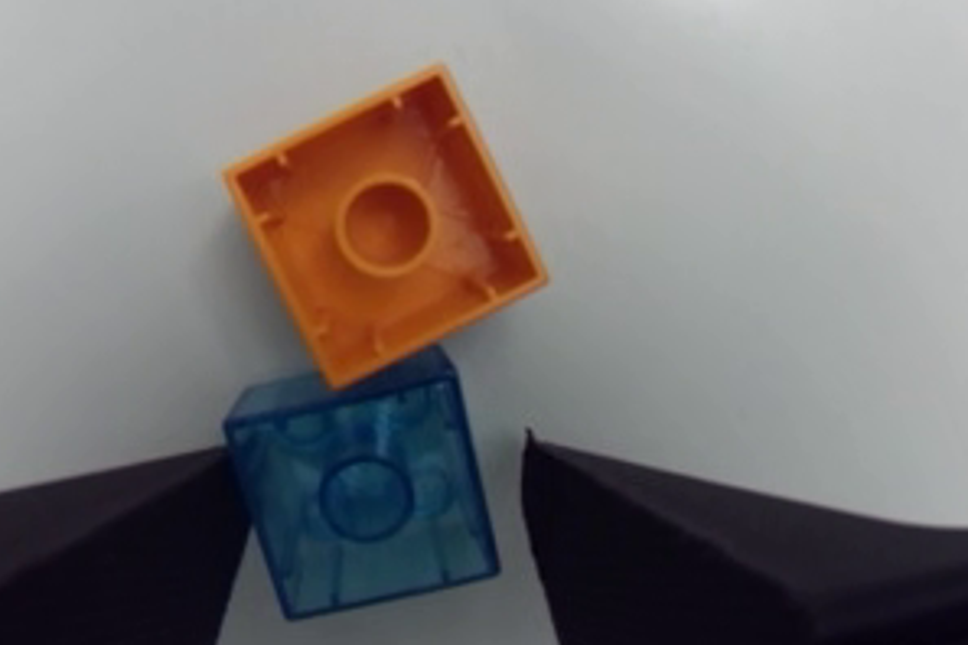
Q: Does the blue brick surpass 1.4 centimetres in width? Yes or no?
A: Yes.
Q: Where along the depth axis is the blue brick, counting from the camera? Roughly is fine. Spell it out.
A: Ten centimetres.
